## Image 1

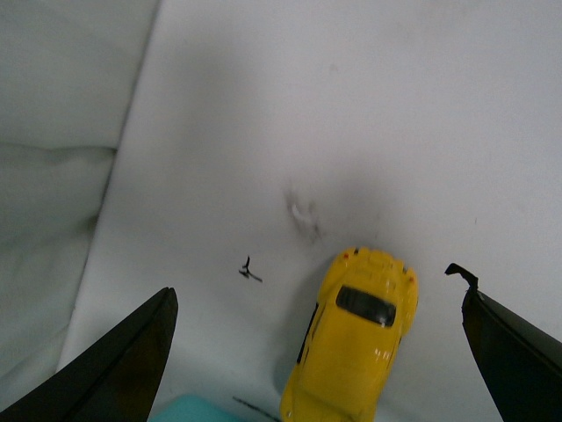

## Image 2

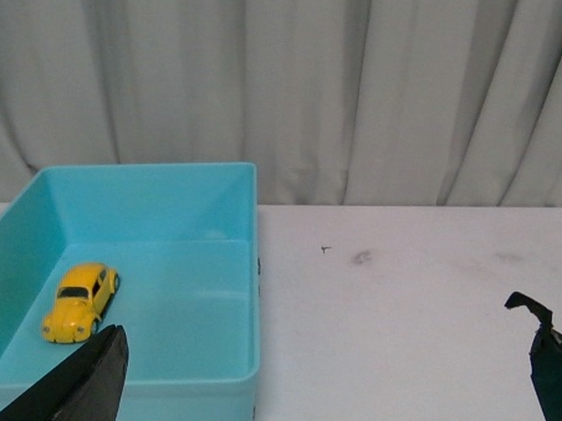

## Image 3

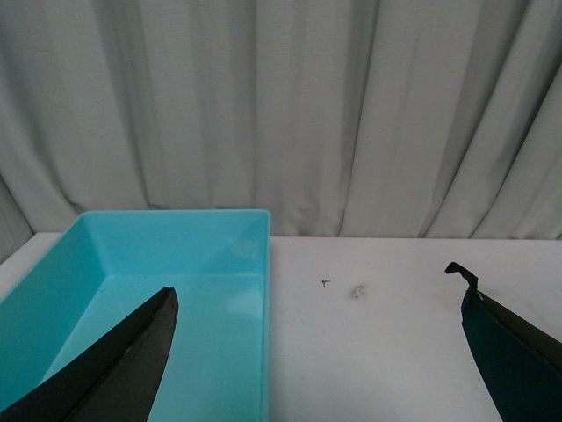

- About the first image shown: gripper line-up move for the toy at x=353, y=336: right: 0.9 in and down: 2.1 in
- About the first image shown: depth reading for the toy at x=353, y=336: 6.0 in
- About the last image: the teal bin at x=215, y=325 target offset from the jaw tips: left: 3.4 in, down: 9.9 in and forward: 8.6 in
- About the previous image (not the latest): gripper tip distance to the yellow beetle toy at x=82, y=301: 15.5 in
